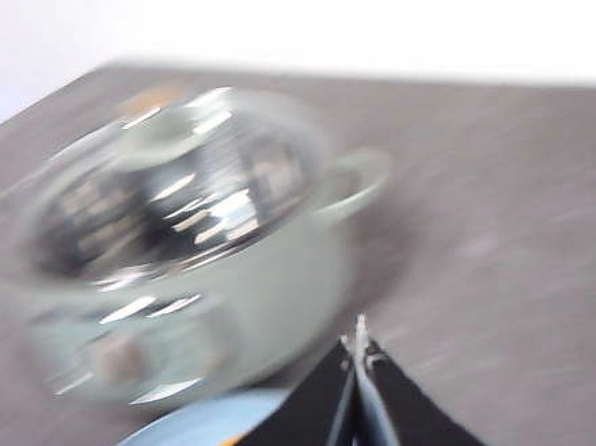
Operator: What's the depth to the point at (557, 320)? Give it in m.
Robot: 0.450 m.
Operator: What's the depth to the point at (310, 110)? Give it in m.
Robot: 0.817 m.
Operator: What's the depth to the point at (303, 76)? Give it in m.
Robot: 0.913 m.
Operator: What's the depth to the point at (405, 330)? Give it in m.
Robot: 0.475 m.
